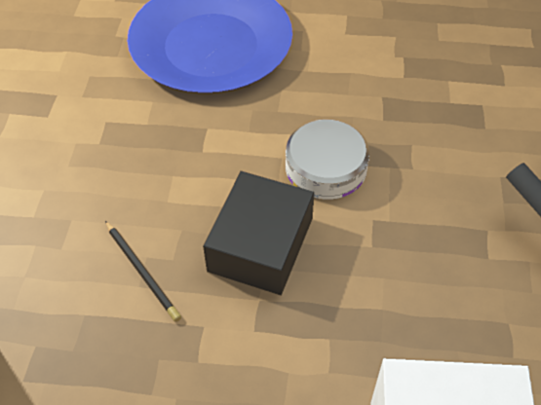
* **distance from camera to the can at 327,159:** 73.8 centimetres
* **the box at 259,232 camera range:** 67.2 centimetres
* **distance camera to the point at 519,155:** 78.5 centimetres
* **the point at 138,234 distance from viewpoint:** 72.8 centimetres
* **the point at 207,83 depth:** 83.4 centimetres
